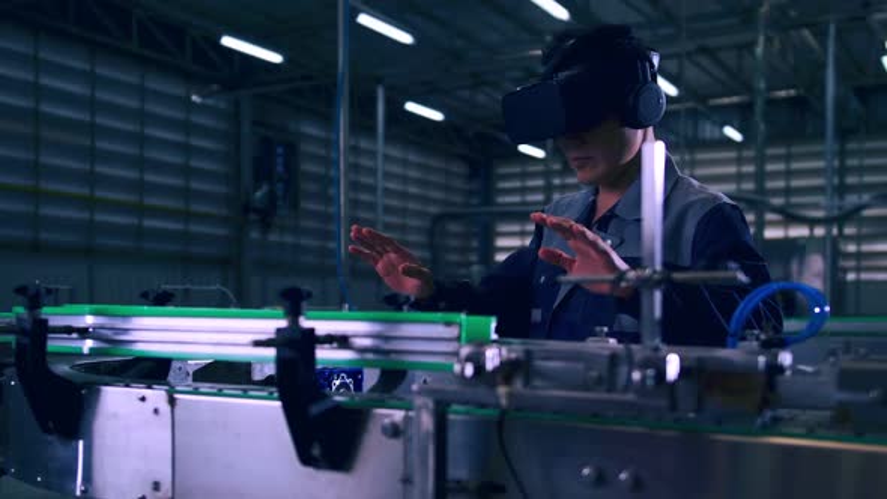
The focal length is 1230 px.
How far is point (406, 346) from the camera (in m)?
2.204
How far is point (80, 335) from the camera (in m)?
2.587
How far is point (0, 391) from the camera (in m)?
2.659
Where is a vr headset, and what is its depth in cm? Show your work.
Location: (587, 96)
Edge pixels: (504, 117), (654, 80)
Apparent size = √((654 - 504)² + (117 - 80)²) = 154 px
Physical size ≈ 31.9 cm
Distance from the camera = focal length · physical size / apparent size = 1230 · 31.9 / 154 = 254.8 cm
